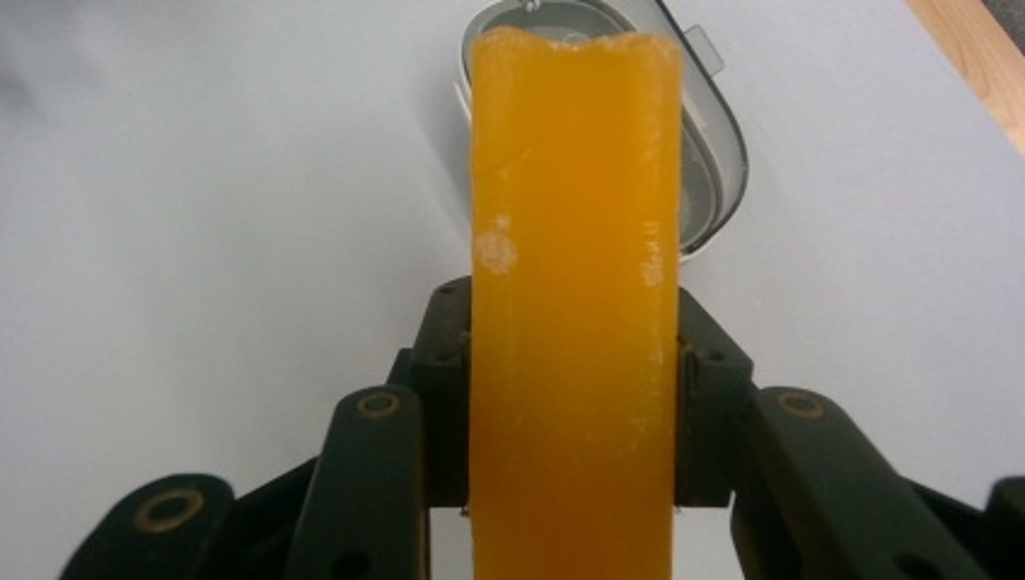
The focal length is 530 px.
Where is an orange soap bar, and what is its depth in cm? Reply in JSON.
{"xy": [574, 155], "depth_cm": 7.5}
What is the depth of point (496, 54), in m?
0.076
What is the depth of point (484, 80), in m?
0.077
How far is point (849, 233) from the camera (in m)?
0.247
